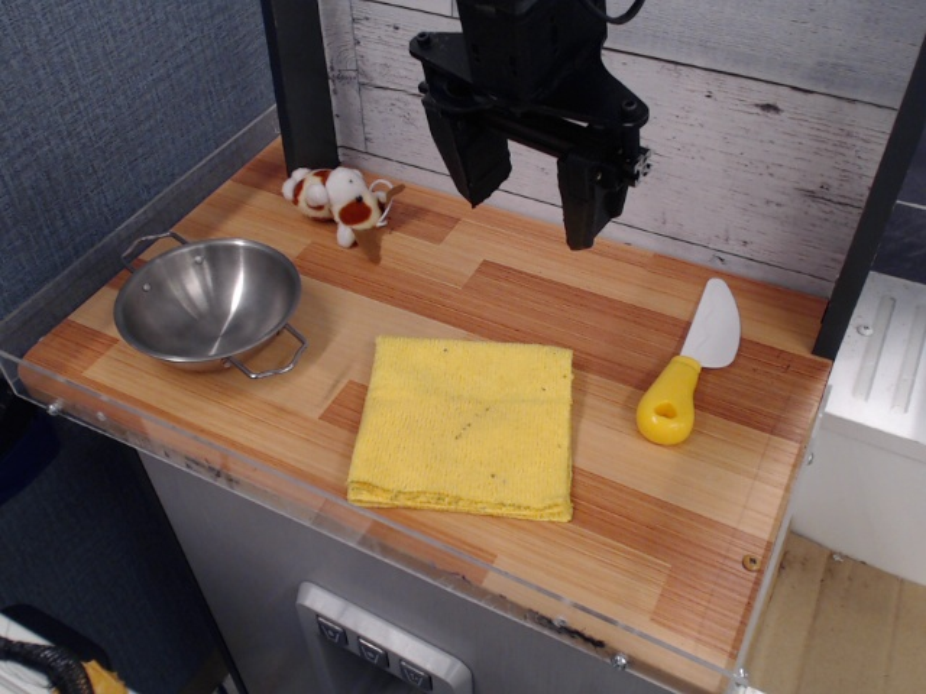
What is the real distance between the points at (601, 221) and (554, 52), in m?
0.07
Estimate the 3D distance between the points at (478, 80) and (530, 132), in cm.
2.7
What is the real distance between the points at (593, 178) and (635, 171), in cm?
1.4
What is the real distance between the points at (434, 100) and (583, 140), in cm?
6.6
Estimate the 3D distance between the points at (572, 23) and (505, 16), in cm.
3.2
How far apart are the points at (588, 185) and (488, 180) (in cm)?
7.4
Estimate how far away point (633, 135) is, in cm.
29.3
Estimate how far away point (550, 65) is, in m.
0.30
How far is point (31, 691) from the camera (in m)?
0.26
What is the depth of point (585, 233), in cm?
32.9
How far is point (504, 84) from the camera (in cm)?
30.2
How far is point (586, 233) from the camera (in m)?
0.33
